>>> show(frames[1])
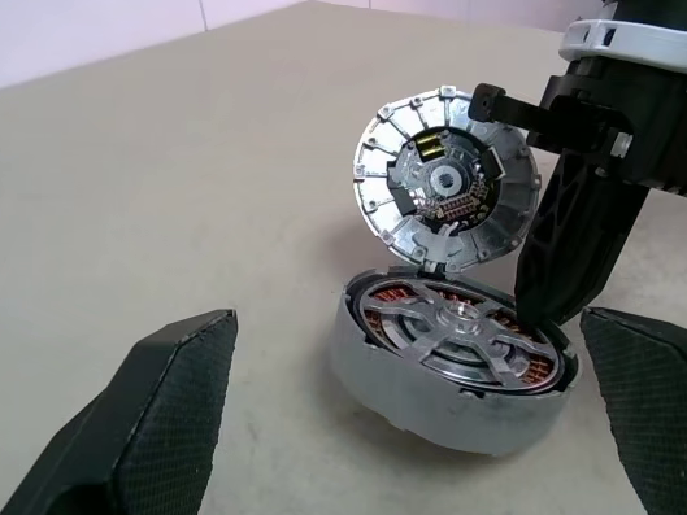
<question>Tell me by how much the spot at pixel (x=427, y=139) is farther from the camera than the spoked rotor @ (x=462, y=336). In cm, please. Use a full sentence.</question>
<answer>Behind the spoked rotor @ (x=462, y=336), at a greater camera distance, sits the spot at pixel (x=427, y=139), by 3.6cm.</answer>
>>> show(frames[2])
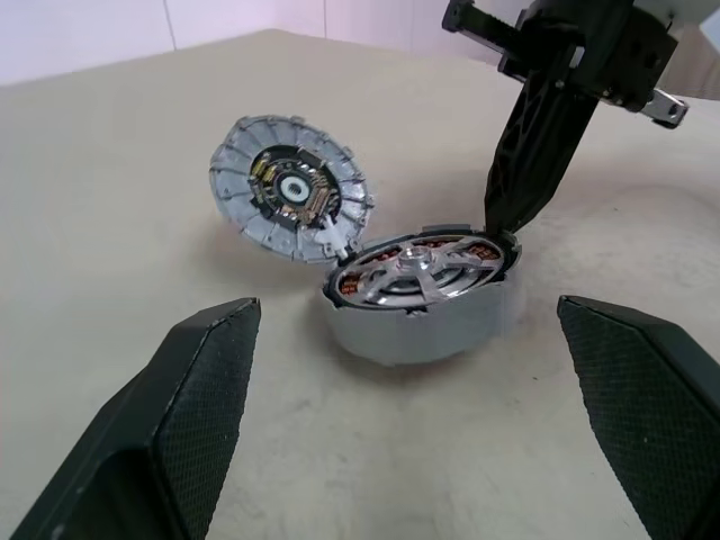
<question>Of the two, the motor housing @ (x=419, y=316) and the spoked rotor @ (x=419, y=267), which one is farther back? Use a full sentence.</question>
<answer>As for the motor housing @ (x=419, y=316) and the spoked rotor @ (x=419, y=267), the farther away is the spoked rotor.</answer>
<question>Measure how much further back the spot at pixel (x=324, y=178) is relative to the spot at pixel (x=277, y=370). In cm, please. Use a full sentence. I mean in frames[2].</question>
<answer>Along the viewing axis, the spot at pixel (x=324, y=178) lies beyond the spot at pixel (x=277, y=370) by 3.8cm.</answer>
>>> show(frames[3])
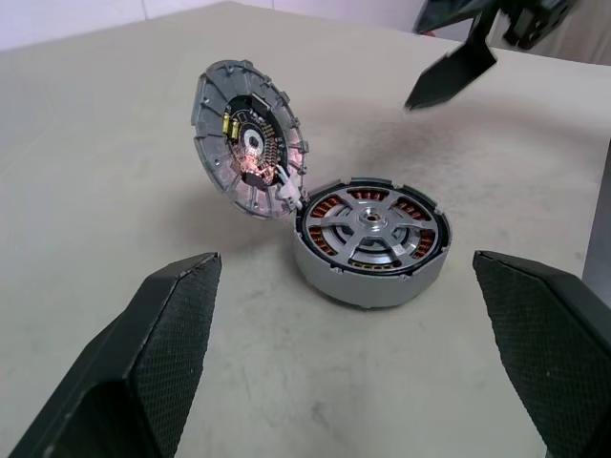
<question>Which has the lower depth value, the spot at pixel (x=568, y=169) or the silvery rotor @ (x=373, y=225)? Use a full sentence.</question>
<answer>The nearer to the camera, of the spot at pixel (x=568, y=169) and the silvery rotor @ (x=373, y=225), is the silvery rotor @ (x=373, y=225).</answer>
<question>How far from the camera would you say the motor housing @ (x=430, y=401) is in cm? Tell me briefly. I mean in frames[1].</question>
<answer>The depth of the motor housing @ (x=430, y=401) is 16.0cm.</answer>
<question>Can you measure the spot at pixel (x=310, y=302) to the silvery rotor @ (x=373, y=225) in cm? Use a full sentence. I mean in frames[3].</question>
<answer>The silvery rotor @ (x=373, y=225) lies at a distance from the spot at pixel (x=310, y=302) of about 5.1cm.</answer>
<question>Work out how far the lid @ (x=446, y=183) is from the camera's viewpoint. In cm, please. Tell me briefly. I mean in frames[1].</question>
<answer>The depth of the lid @ (x=446, y=183) is 22.0cm.</answer>
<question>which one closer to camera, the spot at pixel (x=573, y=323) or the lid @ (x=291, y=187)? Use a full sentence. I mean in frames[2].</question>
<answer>Between the spot at pixel (x=573, y=323) and the lid @ (x=291, y=187), the one that comes first in depth is the spot at pixel (x=573, y=323).</answer>
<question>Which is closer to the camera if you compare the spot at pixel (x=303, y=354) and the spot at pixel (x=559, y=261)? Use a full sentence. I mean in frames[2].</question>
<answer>The nearer to the camera, of the spot at pixel (x=303, y=354) and the spot at pixel (x=559, y=261), is the spot at pixel (x=303, y=354).</answer>
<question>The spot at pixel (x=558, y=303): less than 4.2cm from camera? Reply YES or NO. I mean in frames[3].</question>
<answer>NO.</answer>
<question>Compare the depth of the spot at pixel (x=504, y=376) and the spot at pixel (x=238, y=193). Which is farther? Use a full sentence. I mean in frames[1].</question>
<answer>Measured from the camera, the farther of the spot at pixel (x=504, y=376) and the spot at pixel (x=238, y=193) is the spot at pixel (x=238, y=193).</answer>
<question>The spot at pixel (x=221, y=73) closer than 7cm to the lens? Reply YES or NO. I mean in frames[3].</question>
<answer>NO.</answer>
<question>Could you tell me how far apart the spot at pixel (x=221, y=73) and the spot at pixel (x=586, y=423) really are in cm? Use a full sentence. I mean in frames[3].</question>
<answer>The spot at pixel (x=586, y=423) lies at a distance from the spot at pixel (x=221, y=73) of about 17.2cm.</answer>
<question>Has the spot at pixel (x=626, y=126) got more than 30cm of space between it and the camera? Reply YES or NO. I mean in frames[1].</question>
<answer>NO.</answer>
